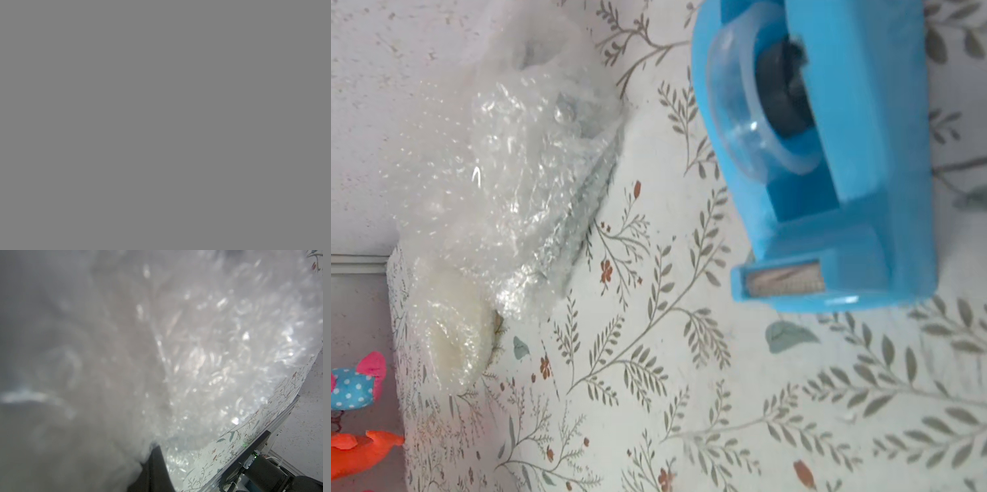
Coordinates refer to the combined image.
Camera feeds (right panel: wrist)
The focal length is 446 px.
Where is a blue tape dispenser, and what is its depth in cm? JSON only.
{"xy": [825, 116], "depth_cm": 11.6}
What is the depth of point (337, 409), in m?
0.744
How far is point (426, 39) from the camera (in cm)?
37.9
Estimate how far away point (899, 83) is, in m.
0.117
